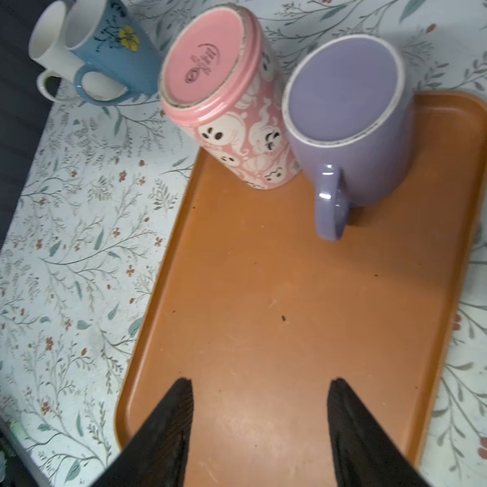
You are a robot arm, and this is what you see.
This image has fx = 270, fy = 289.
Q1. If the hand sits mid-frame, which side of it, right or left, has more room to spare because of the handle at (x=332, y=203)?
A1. left

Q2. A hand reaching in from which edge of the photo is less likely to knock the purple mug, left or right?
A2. left

